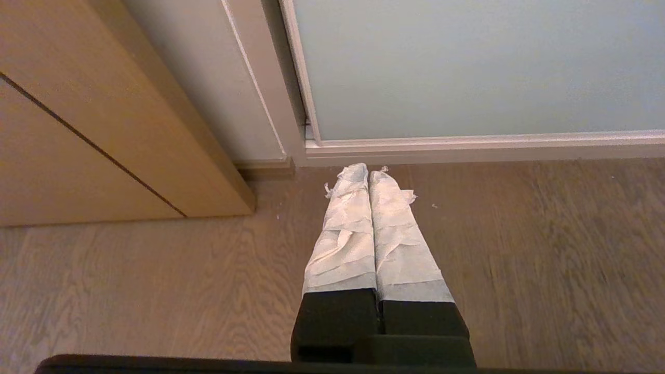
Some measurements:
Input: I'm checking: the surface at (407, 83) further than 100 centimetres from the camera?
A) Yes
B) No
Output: B
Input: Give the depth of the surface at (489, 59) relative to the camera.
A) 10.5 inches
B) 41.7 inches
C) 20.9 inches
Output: C
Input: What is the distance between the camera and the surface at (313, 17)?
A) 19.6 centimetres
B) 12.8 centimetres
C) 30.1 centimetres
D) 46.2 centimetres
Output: D
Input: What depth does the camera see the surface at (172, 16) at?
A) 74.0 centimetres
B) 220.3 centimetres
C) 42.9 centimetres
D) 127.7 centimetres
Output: C
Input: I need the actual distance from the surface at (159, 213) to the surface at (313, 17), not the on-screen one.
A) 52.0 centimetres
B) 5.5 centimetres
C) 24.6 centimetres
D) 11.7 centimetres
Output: A
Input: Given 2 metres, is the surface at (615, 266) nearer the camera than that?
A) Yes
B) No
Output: A
